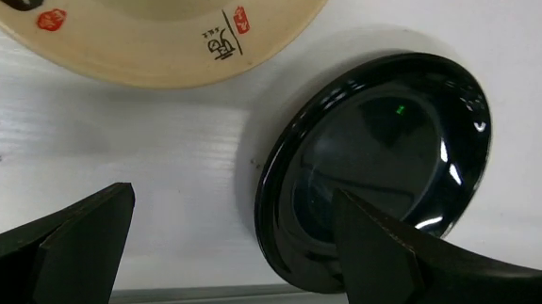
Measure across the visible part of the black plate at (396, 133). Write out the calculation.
Actual size: about 14.3 cm
Opposite edges: (256, 230), (486, 103)
Size in the image = sqrt((486 - 256)^2 + (230 - 103)^2) = 263 px
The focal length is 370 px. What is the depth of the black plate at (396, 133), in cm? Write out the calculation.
Distance = focal length * actual size / size in the image = 370 * 14.3 / 263 = 20.1 cm
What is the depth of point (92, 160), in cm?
16.3
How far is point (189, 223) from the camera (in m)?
0.194
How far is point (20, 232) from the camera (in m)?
0.093
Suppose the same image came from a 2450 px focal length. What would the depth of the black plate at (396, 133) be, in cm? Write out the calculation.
Distance = focal length * actual size / size in the image = 2450 * 14.3 / 263 = 133.2 cm
